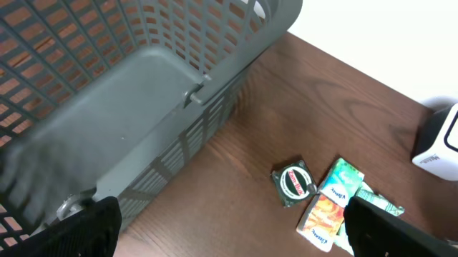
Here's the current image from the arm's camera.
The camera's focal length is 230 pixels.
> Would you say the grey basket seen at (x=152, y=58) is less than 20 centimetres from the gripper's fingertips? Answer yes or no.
No
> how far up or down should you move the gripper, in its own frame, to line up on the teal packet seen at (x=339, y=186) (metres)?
Down: 0.192 metres
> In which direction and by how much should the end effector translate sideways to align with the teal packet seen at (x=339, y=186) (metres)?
Right: 0.187 metres
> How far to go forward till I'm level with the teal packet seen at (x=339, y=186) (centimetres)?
~24.3 centimetres
